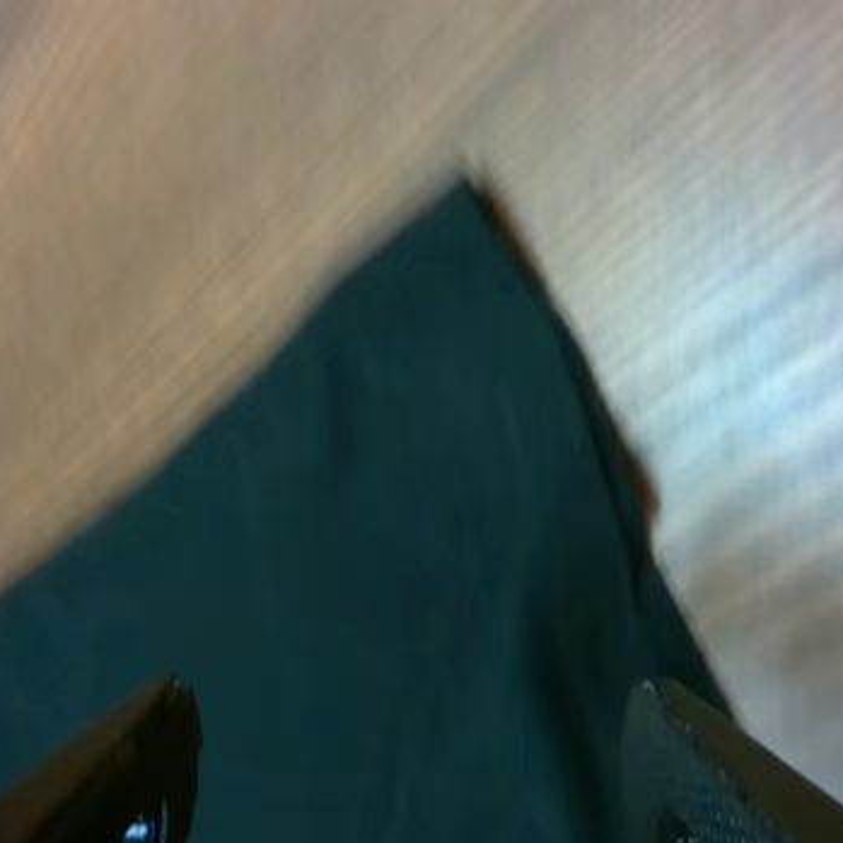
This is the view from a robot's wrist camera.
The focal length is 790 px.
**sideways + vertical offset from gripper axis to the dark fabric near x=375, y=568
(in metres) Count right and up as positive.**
(-0.009, -0.050)

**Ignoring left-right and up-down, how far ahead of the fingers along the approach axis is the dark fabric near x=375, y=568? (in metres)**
0.105

